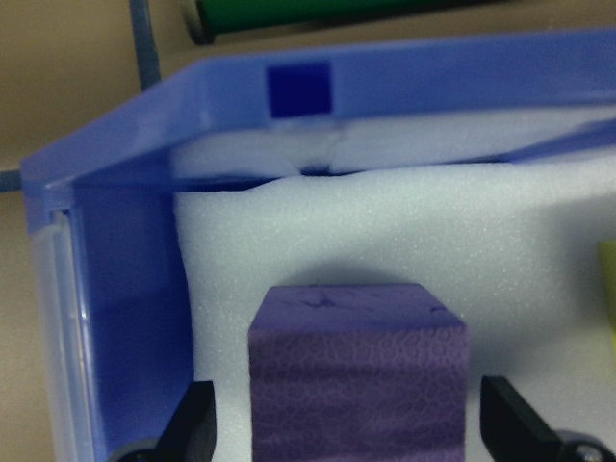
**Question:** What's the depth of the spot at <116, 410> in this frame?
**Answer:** It's about 0.15 metres away.

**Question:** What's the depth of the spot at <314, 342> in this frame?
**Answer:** It's about 0.13 metres away.

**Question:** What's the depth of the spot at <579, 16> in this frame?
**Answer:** It's about 0.20 metres away.

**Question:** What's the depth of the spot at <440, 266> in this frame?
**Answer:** It's about 0.18 metres away.

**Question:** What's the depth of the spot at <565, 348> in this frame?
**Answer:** It's about 0.18 metres away.

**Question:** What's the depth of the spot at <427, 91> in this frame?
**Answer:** It's about 0.08 metres away.

